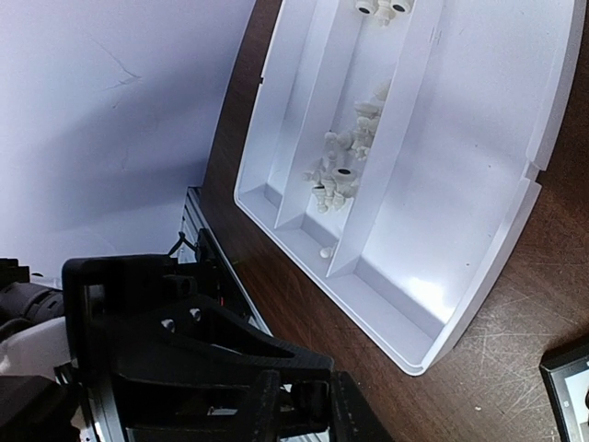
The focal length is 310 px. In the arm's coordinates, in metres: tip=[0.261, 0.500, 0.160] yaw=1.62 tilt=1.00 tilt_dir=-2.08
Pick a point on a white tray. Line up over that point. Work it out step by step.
White tray: pixel (481, 69)
Where the gripper would land: (323, 379)
Gap right in the image ≈ 0.021 m
Gap up in the image ≈ 0.152 m
Image right, in the arm's axes = (cos(yaw), sin(yaw)) = (cos(1.62), sin(1.62)) = (-0.049, 0.999)
Image up, in the arm's axes = (-sin(yaw), cos(yaw)) = (-0.999, -0.049)
Move = gap right × image right + gap up × image up = 0.021 × (-0.049, 0.999) + 0.152 × (-0.999, -0.049) = (-0.153, 0.014) m
Target = tip + move = (0.261, 0.500) + (-0.153, 0.014) = (0.108, 0.514) m
Length of the move = √((-0.153)² + 0.014²) = 0.154 m
Lined up already (within 0.02 m)? 0.154 ≥ 0.02, so no
